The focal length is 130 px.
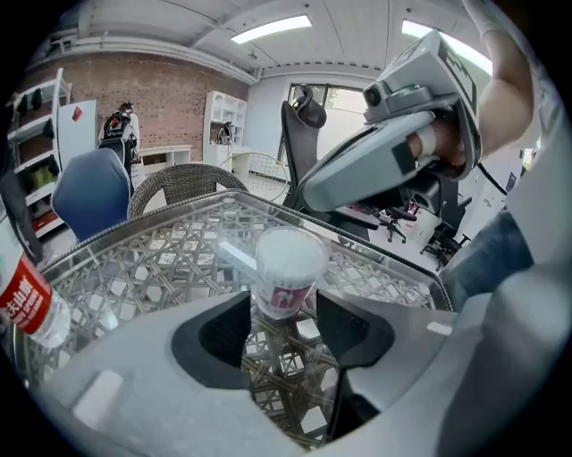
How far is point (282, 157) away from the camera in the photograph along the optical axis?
3255mm

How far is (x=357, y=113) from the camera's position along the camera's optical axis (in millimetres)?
2279

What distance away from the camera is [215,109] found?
217.6 centimetres

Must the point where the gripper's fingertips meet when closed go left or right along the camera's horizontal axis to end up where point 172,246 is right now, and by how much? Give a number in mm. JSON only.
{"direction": "left", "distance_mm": 191}

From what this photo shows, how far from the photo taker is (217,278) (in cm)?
16.2

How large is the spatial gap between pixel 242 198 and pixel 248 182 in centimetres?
304.0

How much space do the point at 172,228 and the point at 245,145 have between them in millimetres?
4075

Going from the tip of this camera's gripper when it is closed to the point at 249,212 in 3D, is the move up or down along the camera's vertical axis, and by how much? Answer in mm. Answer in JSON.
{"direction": "up", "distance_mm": 83}

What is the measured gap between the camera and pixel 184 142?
216.5cm

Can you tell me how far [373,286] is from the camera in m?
0.192

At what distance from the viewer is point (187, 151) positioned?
76.63 inches

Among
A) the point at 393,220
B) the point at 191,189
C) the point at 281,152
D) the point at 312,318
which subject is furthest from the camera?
the point at 281,152

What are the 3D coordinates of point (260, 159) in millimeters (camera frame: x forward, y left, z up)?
(3423, 673, 1810)

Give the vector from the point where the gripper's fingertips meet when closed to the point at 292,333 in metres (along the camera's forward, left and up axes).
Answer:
(0.011, 0.000, -0.063)

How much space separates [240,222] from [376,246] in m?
0.304

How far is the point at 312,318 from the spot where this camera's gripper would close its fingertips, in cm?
6.8

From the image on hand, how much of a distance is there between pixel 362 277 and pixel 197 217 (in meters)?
0.347

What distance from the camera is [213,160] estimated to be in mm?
2608

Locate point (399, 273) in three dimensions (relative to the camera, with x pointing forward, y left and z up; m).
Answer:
(0.219, -0.238, -0.101)

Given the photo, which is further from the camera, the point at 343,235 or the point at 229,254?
the point at 343,235

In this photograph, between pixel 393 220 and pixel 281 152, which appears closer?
pixel 393 220

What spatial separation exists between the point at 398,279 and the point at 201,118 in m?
3.768

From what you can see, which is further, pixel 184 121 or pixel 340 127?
pixel 340 127

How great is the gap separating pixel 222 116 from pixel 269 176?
1895 mm

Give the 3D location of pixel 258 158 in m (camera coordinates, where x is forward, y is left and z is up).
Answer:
(3.426, 0.725, 1.842)

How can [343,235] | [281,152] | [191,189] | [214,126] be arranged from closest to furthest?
1. [343,235]
2. [191,189]
3. [214,126]
4. [281,152]

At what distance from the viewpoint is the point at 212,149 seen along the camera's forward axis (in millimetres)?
2501
